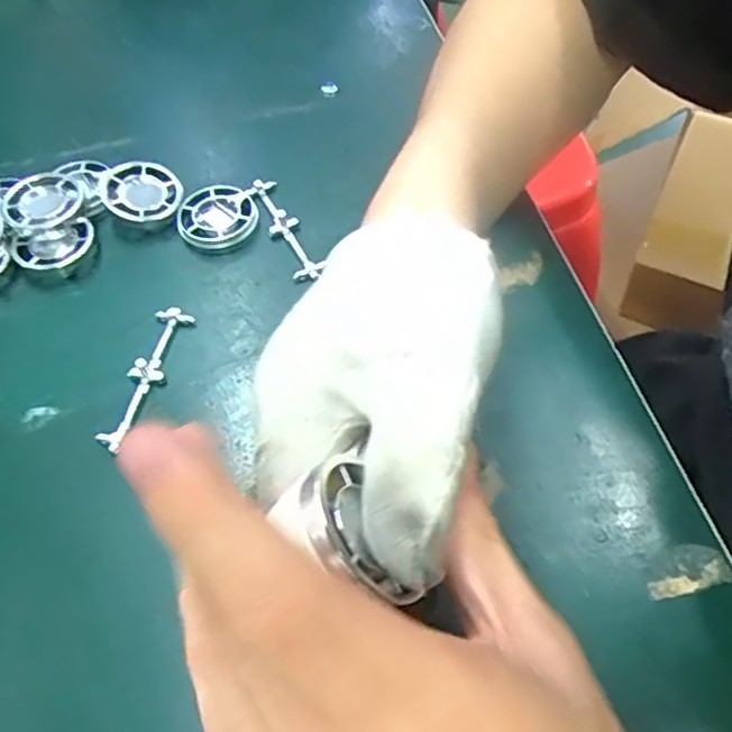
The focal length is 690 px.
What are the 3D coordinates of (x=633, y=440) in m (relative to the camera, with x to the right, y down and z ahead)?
(0.110, 0.031, 0.284)

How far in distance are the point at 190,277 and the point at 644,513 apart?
226 millimetres

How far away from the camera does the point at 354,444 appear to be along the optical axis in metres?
0.185

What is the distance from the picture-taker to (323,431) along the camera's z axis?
0.620 ft

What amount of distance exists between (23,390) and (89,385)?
29mm

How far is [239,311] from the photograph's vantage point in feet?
1.048

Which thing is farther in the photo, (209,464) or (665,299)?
(665,299)

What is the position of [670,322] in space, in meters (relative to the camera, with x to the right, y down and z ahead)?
(0.520, -0.074, 1.175)

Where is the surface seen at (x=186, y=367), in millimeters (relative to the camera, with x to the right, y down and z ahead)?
(-78, 1, 300)

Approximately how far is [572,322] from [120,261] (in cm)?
21.8

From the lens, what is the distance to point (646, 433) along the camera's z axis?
0.931ft

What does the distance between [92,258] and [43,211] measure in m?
0.033

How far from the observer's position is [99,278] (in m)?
0.334

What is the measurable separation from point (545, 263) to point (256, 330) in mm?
139

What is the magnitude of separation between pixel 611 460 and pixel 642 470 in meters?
0.012

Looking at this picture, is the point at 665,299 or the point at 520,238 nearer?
the point at 520,238

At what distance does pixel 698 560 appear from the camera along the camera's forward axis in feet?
0.809

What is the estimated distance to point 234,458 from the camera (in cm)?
27.8

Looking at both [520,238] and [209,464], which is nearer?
[209,464]

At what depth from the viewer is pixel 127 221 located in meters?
0.344

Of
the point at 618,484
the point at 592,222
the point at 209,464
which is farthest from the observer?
the point at 592,222

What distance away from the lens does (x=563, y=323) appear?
0.316 m

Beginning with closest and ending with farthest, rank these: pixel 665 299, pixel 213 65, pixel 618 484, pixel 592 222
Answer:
pixel 618 484 → pixel 213 65 → pixel 592 222 → pixel 665 299
